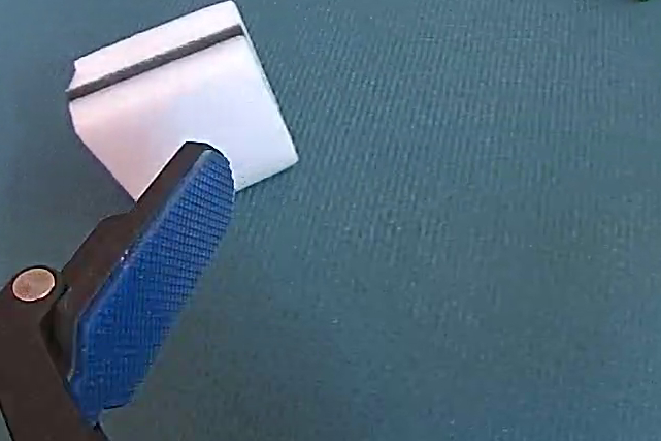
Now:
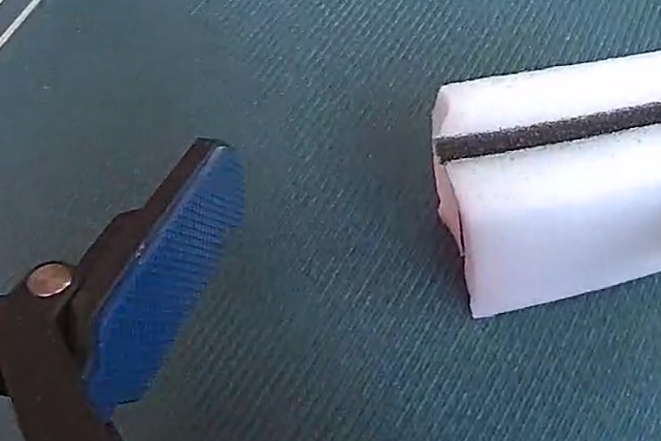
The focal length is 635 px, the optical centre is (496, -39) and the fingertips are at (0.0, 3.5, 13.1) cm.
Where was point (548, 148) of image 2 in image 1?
[122, 83]
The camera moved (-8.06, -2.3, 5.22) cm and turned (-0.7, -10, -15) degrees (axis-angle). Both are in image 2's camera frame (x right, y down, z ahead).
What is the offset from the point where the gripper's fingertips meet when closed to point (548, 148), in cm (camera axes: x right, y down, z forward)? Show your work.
In image 1: (122, 83)
Lens distortion: too large to triangulate
Depth by eye ≈ 9.9 cm
Right of the camera = (x - centre x) * depth / focal length = (548 - 496) * 9.9 / 635 = 0.8 cm
Down from the camera = (y - centre y) * depth / focal length = (148 - (-39)) * 9.9 / 635 = 2.9 cm
Offset = (right, down, depth) - fingertips = (0.8, 2.9, 9.9) - (0.0, 3.5, 13.1) = (0.8, -0.6, -3.2) cm
Would closing now pinch that exact spot? maybe
